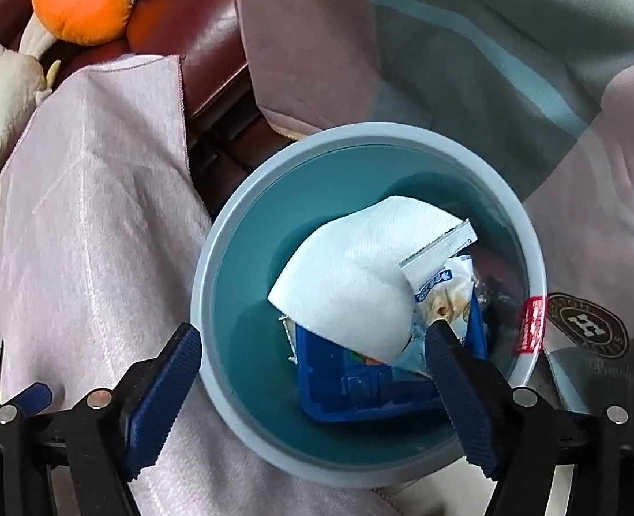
Input: What distance separates pixel 256,425 from pixel 325,227? (in cm) Answer in JSON.
Output: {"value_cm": 17}
Input: Ranking pixel 325,227 and pixel 256,425 by distance from the camera, which comes out farther? Answer in JSON.
Output: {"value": "pixel 325,227"}
Input: Pixel 92,60 or pixel 173,62, farther from camera? Answer in JSON.
Output: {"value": "pixel 92,60"}
Input: Figure out the depth difference between pixel 345,245 and the closer pixel 249,399
(in cm) Answer in JSON.
Output: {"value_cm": 5}
Input: How far away does pixel 617,267 sit from the point where this was shot? (in cm) Answer in JSON.
Output: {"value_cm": 14}
Input: distance from pixel 249,399 to pixel 345,245? (in cm) Answer in JSON.
Output: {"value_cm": 14}
